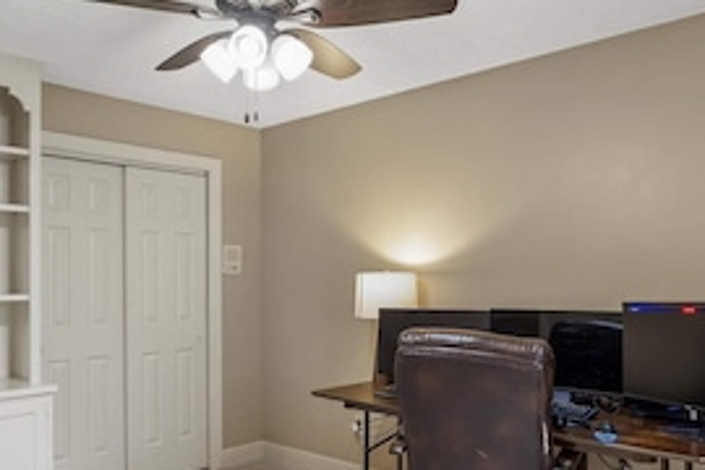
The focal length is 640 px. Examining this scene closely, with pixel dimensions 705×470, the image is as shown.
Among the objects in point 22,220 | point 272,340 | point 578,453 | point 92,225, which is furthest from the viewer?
point 272,340

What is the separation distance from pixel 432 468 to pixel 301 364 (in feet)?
6.30

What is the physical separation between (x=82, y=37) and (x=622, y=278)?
2682 millimetres

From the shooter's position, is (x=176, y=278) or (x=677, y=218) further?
(x=176, y=278)

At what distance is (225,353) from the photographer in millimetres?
4339

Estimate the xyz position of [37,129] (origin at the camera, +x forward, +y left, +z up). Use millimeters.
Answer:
(3132, 1576, 516)

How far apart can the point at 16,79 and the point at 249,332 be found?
223cm

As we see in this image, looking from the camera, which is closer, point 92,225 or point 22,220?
point 22,220

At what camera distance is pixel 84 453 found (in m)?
3.58

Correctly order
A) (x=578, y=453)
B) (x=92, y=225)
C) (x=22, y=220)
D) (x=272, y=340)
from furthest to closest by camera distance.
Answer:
(x=272, y=340) > (x=92, y=225) > (x=22, y=220) > (x=578, y=453)

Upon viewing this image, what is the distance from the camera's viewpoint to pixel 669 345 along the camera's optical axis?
2.59m

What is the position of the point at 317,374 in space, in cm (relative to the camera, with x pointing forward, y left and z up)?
(419, 25, -94)

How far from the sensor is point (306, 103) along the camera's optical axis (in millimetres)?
4072

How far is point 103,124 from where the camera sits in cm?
375

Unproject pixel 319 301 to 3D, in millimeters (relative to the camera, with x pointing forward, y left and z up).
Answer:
(4226, 234, -456)

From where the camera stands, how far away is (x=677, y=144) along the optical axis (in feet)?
9.57

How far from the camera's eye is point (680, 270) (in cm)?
287

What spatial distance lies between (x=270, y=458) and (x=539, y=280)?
7.65 ft

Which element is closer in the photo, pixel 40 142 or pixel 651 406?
pixel 651 406

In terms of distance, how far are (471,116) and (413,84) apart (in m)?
0.42

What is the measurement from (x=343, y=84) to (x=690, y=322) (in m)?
2.15

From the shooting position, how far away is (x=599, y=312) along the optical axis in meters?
3.03

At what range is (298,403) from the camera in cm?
430
